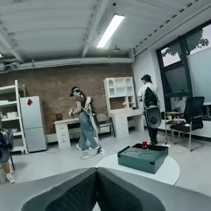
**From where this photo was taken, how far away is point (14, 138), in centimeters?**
314.0 centimeters

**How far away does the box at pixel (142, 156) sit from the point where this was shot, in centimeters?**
66.9 centimeters

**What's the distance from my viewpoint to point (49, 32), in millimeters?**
2504 millimeters

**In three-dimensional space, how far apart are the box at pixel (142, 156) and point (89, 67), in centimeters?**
397.7 centimeters

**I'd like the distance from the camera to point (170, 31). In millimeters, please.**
2668 millimeters

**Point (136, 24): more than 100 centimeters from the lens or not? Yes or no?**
yes

